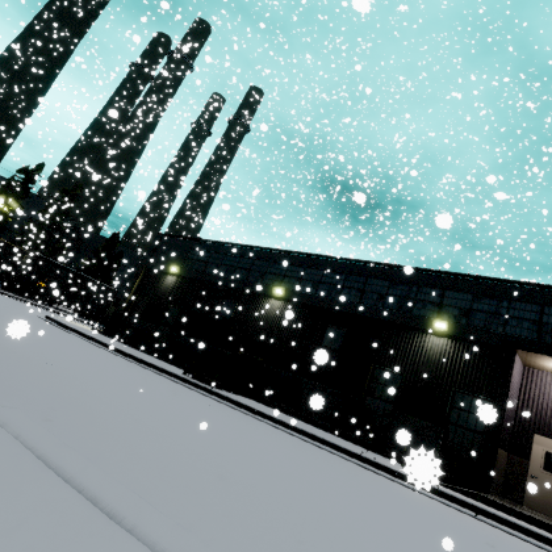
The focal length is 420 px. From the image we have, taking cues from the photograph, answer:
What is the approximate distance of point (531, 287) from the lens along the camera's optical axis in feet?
50.8

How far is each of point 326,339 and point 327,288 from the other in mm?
2759

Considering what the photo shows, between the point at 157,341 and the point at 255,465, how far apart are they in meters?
21.4

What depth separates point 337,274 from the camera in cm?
2151

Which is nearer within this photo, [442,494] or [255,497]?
[255,497]

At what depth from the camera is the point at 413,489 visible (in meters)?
11.5

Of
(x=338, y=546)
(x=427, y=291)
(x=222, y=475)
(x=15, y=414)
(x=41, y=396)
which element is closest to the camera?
(x=15, y=414)

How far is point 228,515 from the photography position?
424 cm

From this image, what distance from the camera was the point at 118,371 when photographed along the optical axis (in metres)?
14.0

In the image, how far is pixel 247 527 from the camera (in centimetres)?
410

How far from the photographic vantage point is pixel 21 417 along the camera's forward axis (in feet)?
12.5

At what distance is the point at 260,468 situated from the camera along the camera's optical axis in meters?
7.07

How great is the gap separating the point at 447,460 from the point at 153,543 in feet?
50.3

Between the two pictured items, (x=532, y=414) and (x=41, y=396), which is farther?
(x=532, y=414)

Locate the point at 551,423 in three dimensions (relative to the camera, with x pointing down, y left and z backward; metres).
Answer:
(5.56, -10.39, -15.17)

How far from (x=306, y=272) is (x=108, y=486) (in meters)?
20.1

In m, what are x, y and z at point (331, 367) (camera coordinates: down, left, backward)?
(4.11, -2.68, -19.35)

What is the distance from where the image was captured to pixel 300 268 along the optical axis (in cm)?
2313

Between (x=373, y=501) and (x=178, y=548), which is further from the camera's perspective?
(x=373, y=501)

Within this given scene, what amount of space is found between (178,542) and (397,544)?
13.6ft

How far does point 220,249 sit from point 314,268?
7667 millimetres

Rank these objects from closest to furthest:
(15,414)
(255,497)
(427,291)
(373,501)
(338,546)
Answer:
1. (15,414)
2. (338,546)
3. (255,497)
4. (373,501)
5. (427,291)

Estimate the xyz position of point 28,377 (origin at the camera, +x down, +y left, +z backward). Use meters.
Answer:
(1.59, 3.87, -7.43)
